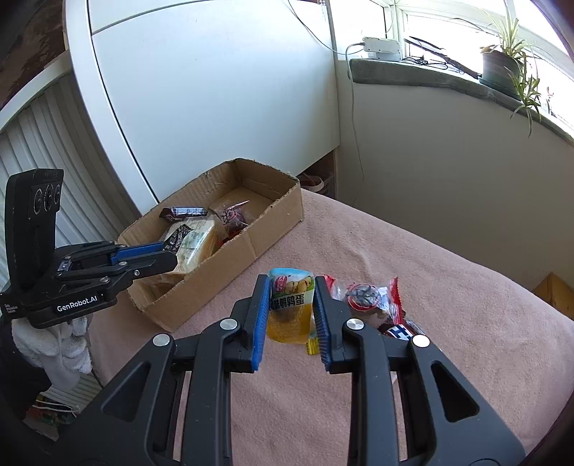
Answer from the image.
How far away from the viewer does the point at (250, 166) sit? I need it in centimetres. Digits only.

35.9

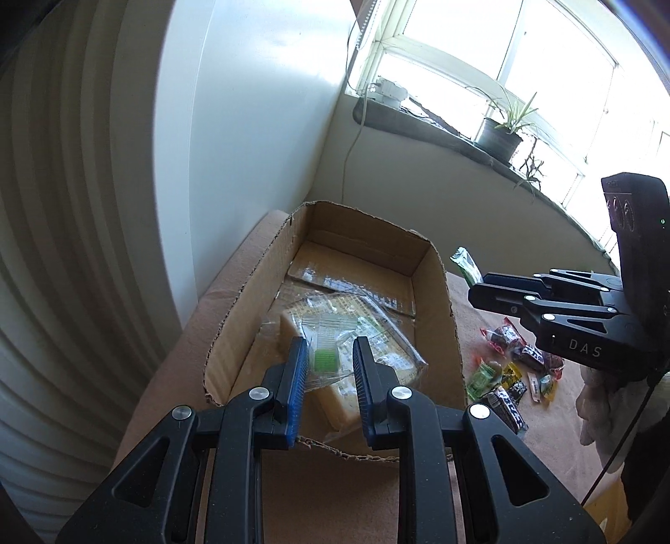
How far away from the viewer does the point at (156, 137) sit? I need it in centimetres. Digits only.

9.0

